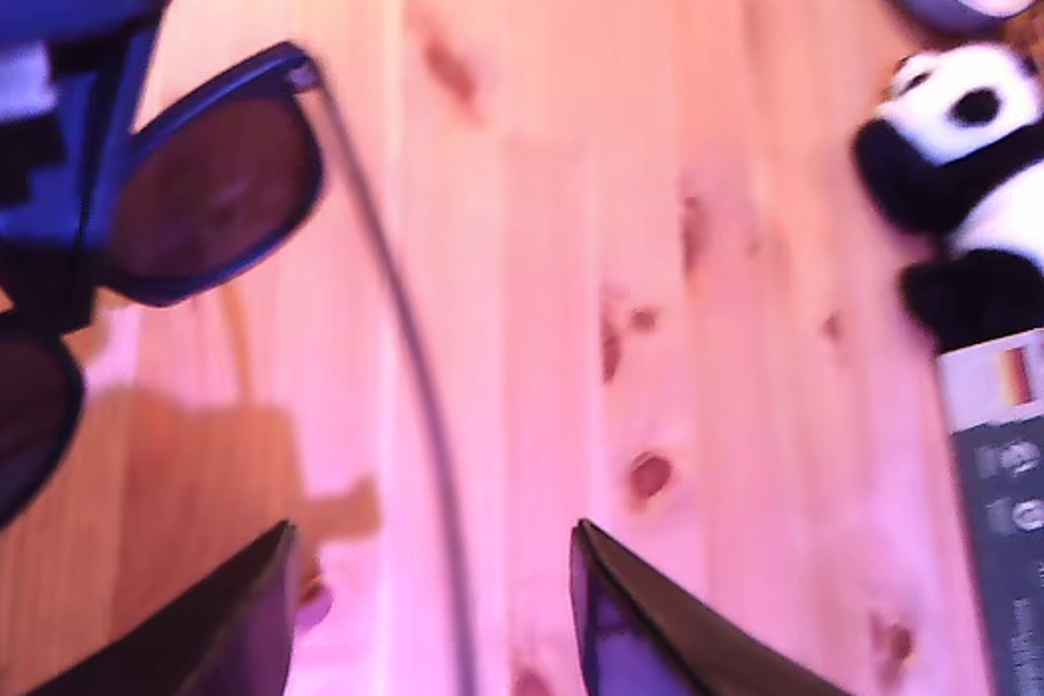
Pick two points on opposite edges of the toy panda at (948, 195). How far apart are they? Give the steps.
Physical size ≈ 15.3 cm
Endpoints: (948, 52), (948, 350)
Size in the image = 350 − 52 = 298 px
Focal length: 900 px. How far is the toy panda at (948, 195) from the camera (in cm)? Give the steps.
Depth = focal length × physical size / size in the image = 900 × 15.3 / 298 = 46.2 cm
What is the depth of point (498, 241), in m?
0.369
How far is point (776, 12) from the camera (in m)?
0.475
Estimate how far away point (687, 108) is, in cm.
43.1
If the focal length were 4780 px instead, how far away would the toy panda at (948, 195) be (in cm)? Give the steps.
Depth = focal length × physical size / size in the image = 4780 × 15.3 / 298 = 245.4 cm
